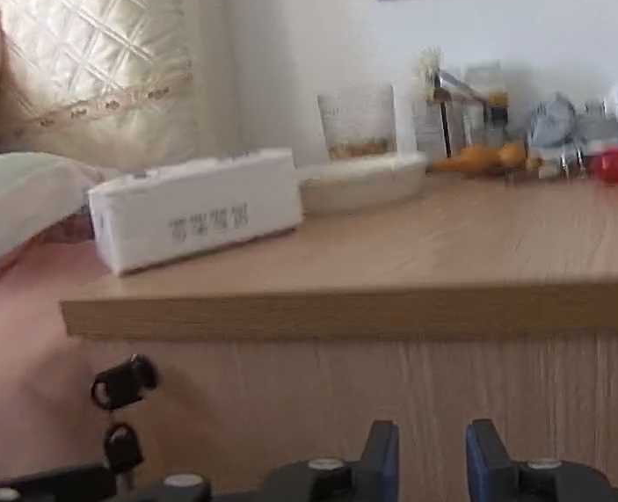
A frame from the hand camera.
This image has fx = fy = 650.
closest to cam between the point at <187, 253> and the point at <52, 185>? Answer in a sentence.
It looks like the point at <187, 253> is nearer.
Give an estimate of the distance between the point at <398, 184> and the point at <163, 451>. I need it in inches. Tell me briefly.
About 10.7 inches, straight-line.
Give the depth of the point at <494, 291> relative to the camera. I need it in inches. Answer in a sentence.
I'd say 10.4 inches.
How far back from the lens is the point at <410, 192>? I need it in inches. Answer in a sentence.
I'd say 20.5 inches.
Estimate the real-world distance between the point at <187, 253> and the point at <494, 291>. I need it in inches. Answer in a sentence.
My estimate is 8.8 inches.
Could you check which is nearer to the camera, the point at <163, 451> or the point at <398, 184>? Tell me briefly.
the point at <163, 451>
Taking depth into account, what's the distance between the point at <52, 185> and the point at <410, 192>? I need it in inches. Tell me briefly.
12.2 inches or so.
